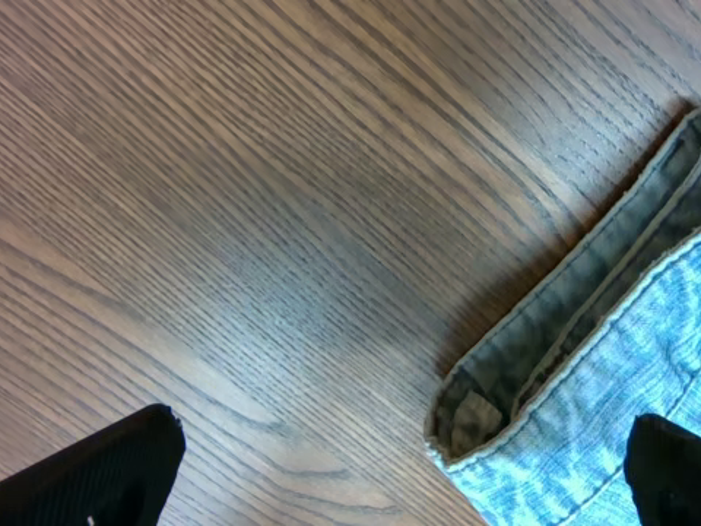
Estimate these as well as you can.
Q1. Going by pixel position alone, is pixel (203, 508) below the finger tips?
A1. Yes.

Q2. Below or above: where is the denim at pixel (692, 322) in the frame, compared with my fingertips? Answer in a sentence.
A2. The denim at pixel (692, 322) appears above the fingertips in the frame.

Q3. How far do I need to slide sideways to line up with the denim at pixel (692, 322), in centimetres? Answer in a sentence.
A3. To line the gripper up with the denim at pixel (692, 322), it needs to move 8.9 cm right.

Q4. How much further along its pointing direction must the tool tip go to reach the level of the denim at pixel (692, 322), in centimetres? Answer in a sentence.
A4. Moving straight along its axis, the tool tip reaches the level of the denim at pixel (692, 322) after 5.2 cm.

